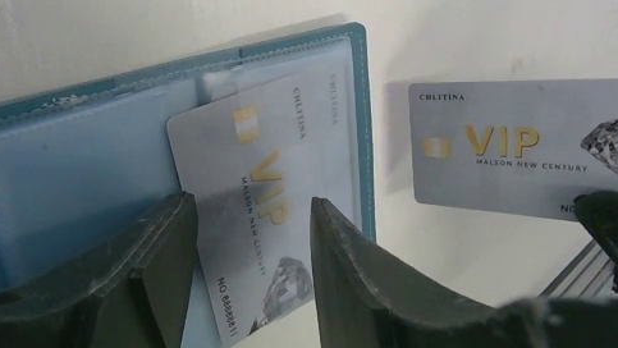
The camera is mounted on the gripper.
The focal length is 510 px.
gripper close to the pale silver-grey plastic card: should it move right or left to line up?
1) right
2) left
1
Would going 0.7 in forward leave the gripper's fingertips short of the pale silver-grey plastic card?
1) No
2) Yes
2
